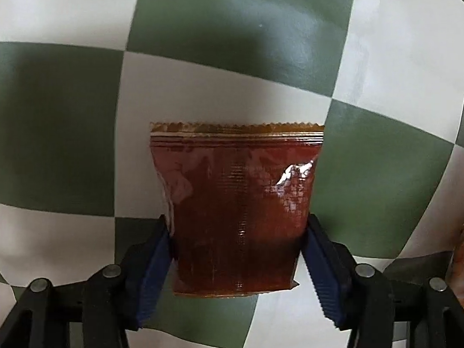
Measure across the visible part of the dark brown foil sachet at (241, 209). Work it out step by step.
Actual size ~ 5.2 cm
Edges: (169, 209), (308, 210)
Size in pixels = sqrt((308 - 169)**2 + (210 - 209)**2) = 139 px
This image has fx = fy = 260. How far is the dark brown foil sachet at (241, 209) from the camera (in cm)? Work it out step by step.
Distance from the camera = focal length * actual size / size in pixels = 260 * 5.2 / 139 = 9.7 cm
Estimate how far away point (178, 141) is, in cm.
8.8
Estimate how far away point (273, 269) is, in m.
0.101
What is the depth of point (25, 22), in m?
0.079
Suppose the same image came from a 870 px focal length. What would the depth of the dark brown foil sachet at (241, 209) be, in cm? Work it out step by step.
Distance from the camera = focal length * actual size / size in pixels = 870 * 5.2 / 139 = 32.5 cm
